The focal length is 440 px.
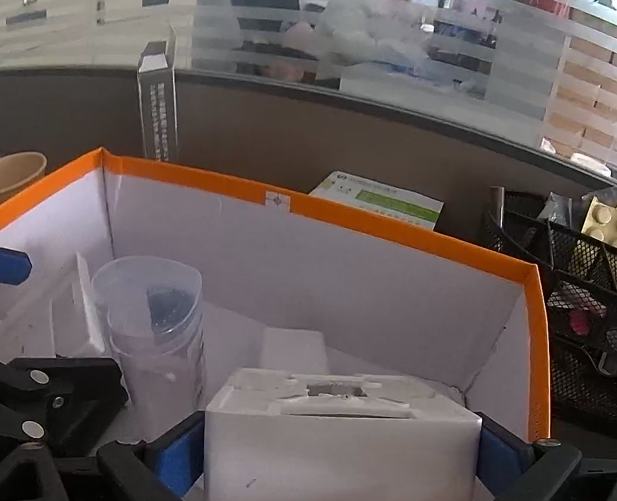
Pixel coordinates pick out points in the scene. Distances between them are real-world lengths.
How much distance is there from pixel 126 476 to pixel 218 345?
20.8 cm

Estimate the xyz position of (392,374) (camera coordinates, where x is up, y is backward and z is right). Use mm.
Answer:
(-78, -271, 53)

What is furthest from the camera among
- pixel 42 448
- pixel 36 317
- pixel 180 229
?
pixel 180 229

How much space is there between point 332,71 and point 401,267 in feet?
0.59

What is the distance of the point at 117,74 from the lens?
0.40 m

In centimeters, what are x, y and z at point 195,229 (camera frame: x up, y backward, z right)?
(1.4, -27.6, -7.1)

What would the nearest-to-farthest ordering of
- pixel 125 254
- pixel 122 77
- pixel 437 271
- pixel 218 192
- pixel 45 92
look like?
pixel 437 271
pixel 218 192
pixel 125 254
pixel 122 77
pixel 45 92

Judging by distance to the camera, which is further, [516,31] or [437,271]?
[516,31]

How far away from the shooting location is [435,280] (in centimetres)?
22.8

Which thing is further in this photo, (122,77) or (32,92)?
(32,92)

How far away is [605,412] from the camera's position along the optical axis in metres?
0.24

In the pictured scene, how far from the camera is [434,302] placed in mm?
234

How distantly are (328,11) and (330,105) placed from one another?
76 millimetres

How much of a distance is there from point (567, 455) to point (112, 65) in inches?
18.91

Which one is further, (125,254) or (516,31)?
(125,254)

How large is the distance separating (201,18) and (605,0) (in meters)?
0.32

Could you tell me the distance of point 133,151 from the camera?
43.4cm

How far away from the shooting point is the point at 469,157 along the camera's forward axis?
0.31m

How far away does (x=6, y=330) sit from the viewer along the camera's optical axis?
0.602 ft

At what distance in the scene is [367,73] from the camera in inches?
12.52

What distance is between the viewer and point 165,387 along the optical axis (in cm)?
20.3

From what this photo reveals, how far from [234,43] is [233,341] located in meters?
0.24

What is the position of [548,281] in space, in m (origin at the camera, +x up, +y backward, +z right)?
(-0.014, -0.225, 0.135)
